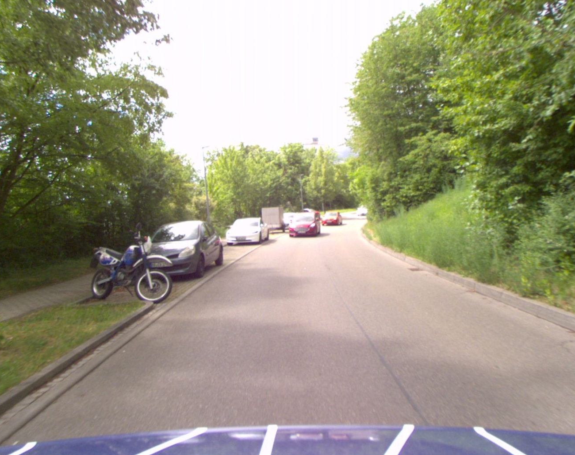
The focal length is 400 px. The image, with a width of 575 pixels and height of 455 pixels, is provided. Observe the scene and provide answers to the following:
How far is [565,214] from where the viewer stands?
6.58 metres

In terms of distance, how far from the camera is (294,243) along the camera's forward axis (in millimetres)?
23134

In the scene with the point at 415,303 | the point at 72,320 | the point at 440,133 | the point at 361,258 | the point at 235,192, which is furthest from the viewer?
the point at 235,192

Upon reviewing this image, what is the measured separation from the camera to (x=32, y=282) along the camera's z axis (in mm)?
10364

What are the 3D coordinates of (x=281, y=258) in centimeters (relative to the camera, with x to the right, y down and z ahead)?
(-25, 122, 1604)

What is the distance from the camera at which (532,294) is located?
6321 mm

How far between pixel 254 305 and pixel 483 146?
229 inches

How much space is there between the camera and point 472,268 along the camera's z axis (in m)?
7.79

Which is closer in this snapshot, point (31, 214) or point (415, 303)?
point (415, 303)

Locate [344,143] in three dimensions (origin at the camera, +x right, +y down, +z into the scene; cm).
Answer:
(552, -825, 3996)

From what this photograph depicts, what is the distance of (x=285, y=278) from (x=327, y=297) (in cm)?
281

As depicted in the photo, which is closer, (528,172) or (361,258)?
(528,172)

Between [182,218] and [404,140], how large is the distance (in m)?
14.2

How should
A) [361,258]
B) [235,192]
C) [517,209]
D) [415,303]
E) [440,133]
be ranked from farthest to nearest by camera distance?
[235,192]
[440,133]
[361,258]
[517,209]
[415,303]

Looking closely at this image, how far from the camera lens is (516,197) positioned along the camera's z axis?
7.46 m

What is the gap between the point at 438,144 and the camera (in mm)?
22400

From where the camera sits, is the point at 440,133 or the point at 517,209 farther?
the point at 440,133

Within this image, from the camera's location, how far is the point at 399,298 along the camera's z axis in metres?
8.14

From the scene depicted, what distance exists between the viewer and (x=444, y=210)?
18.0 m

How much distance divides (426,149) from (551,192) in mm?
15396

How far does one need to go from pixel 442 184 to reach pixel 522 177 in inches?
635

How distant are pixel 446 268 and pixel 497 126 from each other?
11.7ft

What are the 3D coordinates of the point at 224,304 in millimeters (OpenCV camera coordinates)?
(-1239, 1507, 7864)
